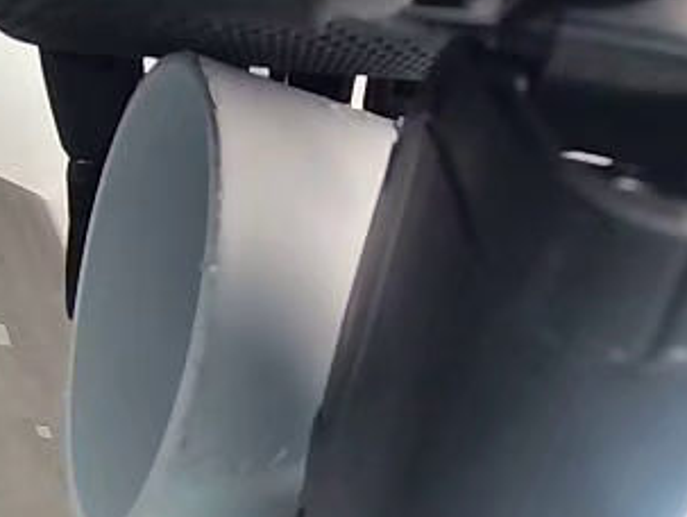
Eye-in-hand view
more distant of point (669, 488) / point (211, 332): point (211, 332)
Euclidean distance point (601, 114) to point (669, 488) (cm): 3.6
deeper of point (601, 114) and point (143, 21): point (143, 21)
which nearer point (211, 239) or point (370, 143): point (211, 239)
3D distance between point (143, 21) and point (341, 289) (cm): 4.6
